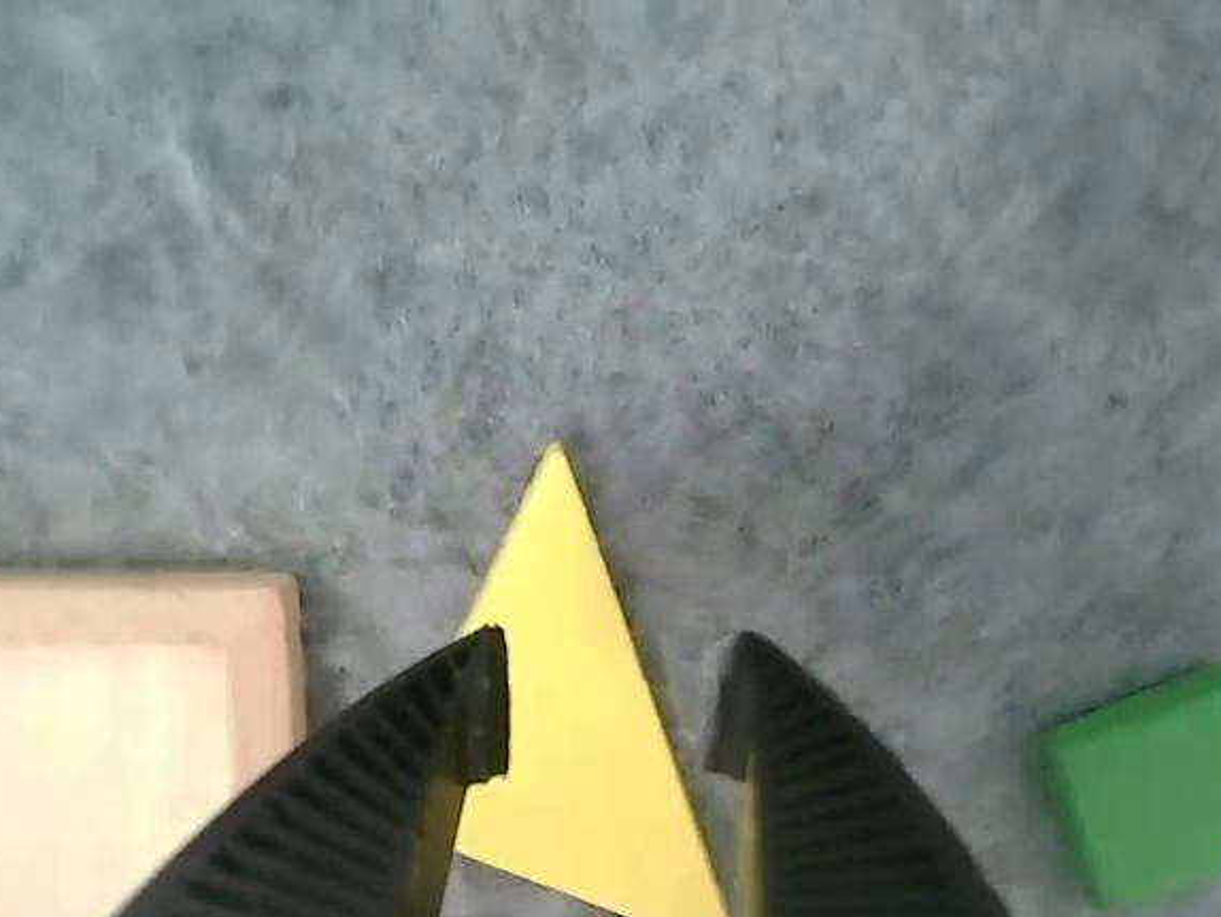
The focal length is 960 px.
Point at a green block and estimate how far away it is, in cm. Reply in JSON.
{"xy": [1158, 775], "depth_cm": 16.5}
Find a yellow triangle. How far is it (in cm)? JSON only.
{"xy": [573, 703], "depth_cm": 16.6}
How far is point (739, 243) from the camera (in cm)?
15.2
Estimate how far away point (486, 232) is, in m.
0.150
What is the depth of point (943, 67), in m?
0.148
